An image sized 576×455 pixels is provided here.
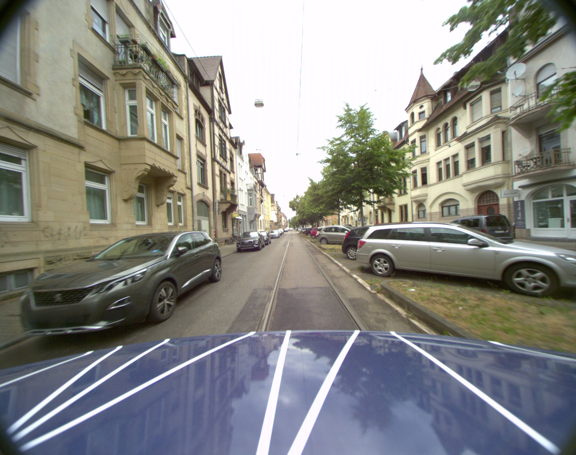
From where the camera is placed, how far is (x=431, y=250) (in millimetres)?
4785

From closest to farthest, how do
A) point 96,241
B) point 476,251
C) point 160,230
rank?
point 476,251
point 96,241
point 160,230

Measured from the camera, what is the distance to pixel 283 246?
19193 millimetres

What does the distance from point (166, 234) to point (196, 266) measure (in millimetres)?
7506

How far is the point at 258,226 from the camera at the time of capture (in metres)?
41.2

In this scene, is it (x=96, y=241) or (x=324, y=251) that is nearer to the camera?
(x=96, y=241)

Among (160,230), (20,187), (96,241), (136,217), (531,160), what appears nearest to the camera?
(20,187)

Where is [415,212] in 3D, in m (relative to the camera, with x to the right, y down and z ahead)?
(15.35, -2.14, 24.55)

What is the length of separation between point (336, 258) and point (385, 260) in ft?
14.5

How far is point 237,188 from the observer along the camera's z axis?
26.0 metres

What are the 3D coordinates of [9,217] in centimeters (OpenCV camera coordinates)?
(-749, -33, 542)

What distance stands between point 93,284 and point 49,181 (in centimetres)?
553

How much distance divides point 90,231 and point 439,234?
10702 millimetres

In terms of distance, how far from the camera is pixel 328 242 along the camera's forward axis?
1577 cm

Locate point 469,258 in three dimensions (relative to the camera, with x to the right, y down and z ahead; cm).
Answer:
(383, 60, 431)

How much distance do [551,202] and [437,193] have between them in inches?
310

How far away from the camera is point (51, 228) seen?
5.81 metres

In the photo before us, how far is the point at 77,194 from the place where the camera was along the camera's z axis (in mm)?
6553

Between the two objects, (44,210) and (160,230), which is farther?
(160,230)

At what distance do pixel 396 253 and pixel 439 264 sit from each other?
0.94 meters

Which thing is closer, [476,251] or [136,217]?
[476,251]

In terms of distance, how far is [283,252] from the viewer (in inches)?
545

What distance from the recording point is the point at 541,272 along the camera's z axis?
3.83 metres
